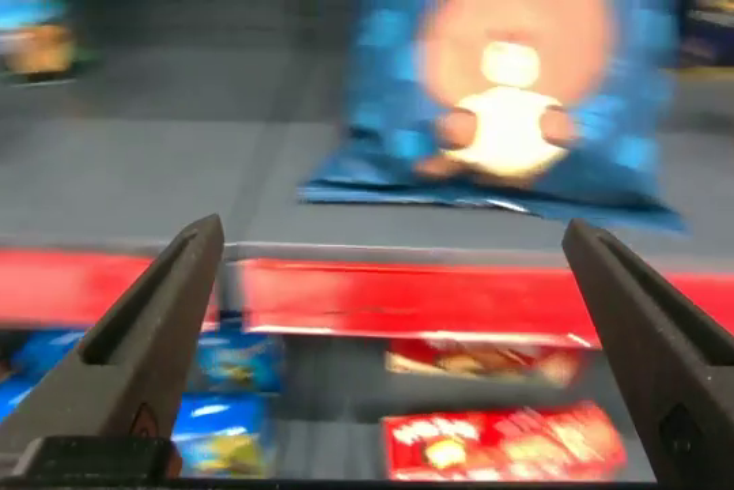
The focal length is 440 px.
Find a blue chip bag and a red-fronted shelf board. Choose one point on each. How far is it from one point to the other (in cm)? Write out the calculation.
Blue chip bag: at (510, 90), depth ≈ 21.8 cm
Red-fronted shelf board: at (510, 304), depth ≈ 23.2 cm
Difference in the image plane ≈ 10.7 cm
Depth difference = 23.2 − 21.8 = 1.4 cm
Distance = √(difference in the image plane² + depth difference²) = √(10.7² + 1.4²) = 10.8 cm
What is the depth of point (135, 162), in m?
0.294
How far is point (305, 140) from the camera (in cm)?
31.6
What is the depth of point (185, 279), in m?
0.095
